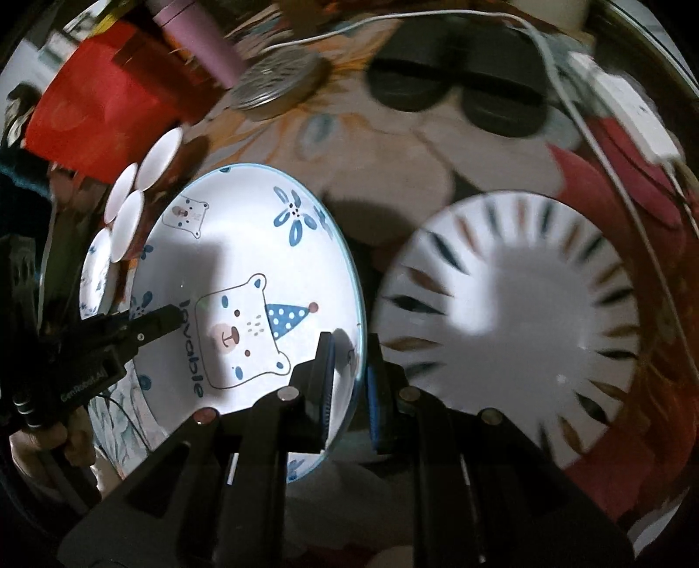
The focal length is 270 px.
Give me the range from the camera to point x=513, y=239. [m] About 0.163 m.
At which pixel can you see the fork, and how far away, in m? The camera can't see the fork from here.
